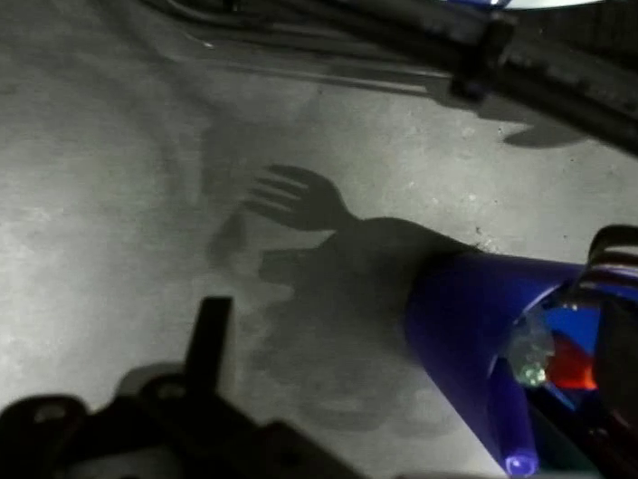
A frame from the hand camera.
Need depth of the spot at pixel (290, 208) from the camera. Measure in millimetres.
289 mm or so.
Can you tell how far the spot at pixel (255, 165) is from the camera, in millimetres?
That's 282 mm.
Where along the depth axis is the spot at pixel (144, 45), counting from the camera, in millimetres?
265 mm or so.
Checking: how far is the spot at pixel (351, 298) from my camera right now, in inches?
The depth is 11.8 in.
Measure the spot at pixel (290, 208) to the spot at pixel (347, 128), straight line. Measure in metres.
Approximately 0.043 m.
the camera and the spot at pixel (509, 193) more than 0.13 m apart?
yes
